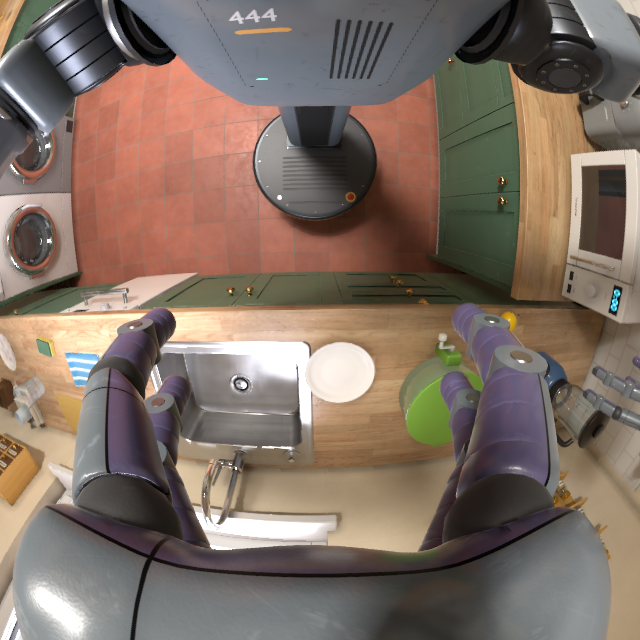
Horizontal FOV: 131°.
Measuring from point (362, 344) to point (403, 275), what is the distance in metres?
0.775

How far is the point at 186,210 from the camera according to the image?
145.7 cm

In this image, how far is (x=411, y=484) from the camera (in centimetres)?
85.1

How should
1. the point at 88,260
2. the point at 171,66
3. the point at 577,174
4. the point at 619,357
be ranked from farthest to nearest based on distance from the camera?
the point at 88,260, the point at 171,66, the point at 619,357, the point at 577,174

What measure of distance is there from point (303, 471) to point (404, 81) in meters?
1.104

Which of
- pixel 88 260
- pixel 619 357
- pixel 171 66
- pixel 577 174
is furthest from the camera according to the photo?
pixel 88 260

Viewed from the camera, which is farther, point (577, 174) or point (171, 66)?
point (171, 66)

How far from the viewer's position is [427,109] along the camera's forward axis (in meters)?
1.260

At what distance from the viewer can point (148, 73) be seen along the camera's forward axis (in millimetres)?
1088

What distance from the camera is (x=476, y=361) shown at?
103 mm

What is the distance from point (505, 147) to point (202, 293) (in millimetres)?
1319

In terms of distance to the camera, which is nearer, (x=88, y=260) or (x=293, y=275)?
(x=293, y=275)

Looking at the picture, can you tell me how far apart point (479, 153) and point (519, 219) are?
430 mm

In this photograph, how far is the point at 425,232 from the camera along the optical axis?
153.2 centimetres

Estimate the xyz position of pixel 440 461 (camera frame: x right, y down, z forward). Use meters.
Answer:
(0.473, 0.556, 0.937)

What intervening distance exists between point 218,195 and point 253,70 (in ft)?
4.659

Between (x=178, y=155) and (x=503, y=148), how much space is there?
1665 millimetres

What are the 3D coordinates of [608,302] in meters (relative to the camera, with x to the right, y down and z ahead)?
(0.829, -0.050, 0.500)

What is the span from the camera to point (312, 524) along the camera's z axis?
67.9cm

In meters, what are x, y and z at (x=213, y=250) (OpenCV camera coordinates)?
(-0.631, -0.412, 1.549)

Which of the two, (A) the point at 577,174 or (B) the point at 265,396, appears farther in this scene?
(B) the point at 265,396

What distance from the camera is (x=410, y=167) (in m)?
1.397

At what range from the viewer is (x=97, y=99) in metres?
1.098
